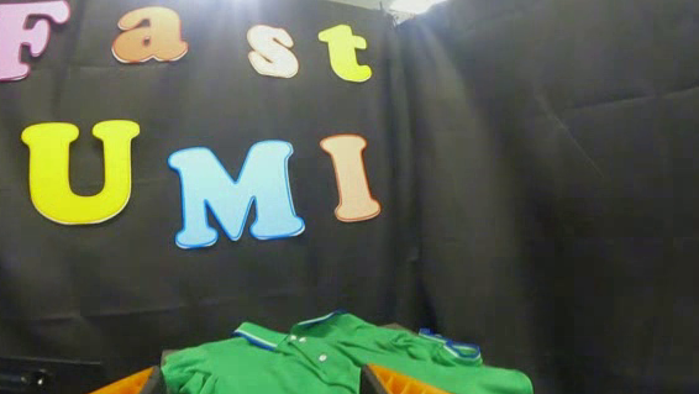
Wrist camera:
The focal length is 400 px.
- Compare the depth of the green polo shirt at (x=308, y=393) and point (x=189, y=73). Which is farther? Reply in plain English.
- That would be point (x=189, y=73).
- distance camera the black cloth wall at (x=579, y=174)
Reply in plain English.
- Roughly 957mm from the viewpoint.
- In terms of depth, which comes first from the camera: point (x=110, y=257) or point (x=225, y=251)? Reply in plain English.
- Point (x=110, y=257), it seems.
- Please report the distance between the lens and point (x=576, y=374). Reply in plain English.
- About 883mm from the camera.
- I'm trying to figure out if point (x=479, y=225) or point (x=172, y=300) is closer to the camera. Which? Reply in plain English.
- Point (x=172, y=300) is closer to the camera.
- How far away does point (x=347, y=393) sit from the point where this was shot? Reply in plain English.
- Close to 384mm.
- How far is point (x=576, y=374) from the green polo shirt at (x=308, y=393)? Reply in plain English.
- approx 902mm
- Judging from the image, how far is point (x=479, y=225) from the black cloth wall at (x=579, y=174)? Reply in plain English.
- My estimate is 353mm.
